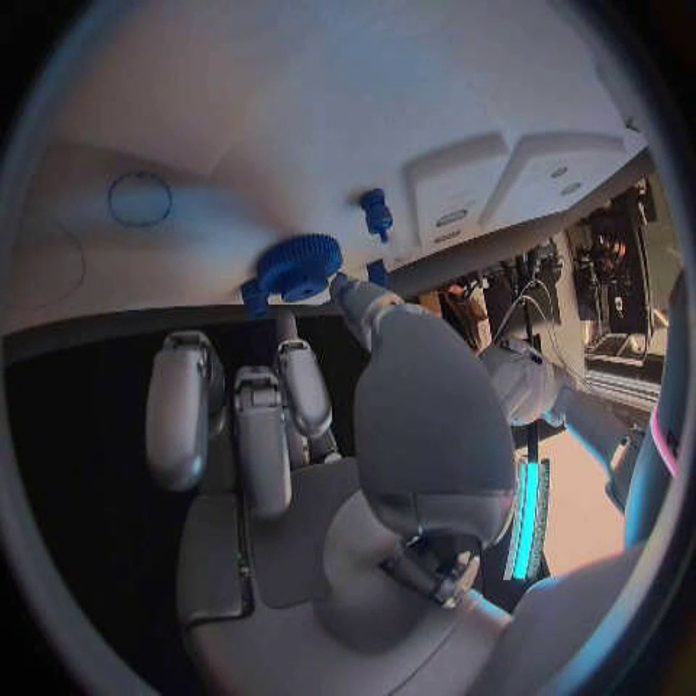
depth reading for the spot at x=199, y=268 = 9 centimeters.
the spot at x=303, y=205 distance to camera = 8 centimeters.
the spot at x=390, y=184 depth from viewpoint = 8 centimeters.
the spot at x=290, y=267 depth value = 11 centimeters.
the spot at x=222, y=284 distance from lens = 12 centimeters.
